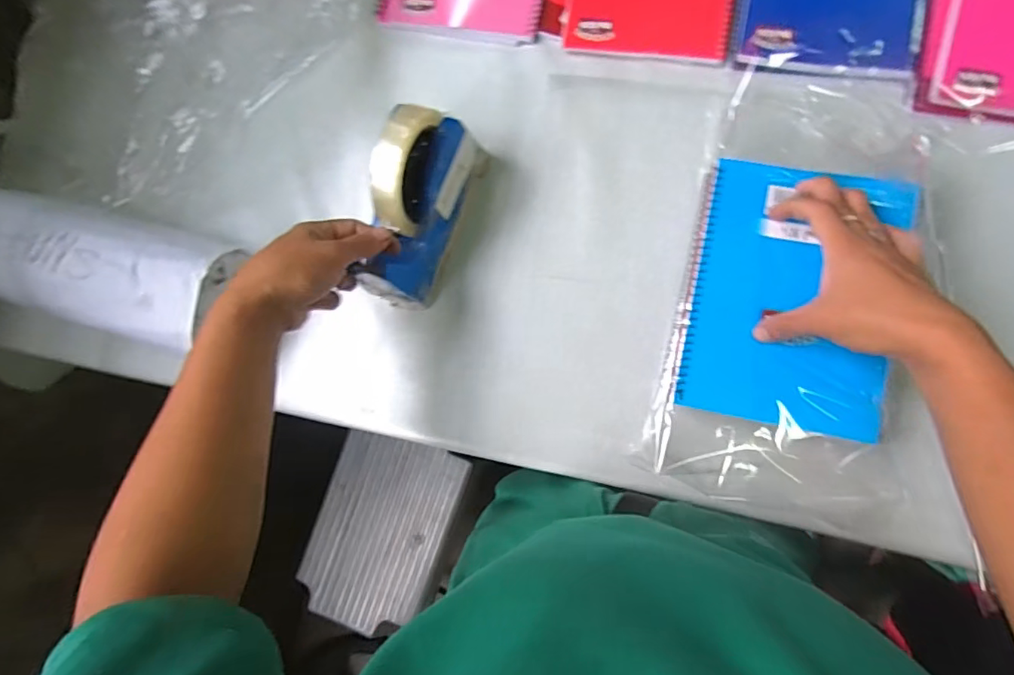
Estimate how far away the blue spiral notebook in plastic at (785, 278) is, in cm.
38.5
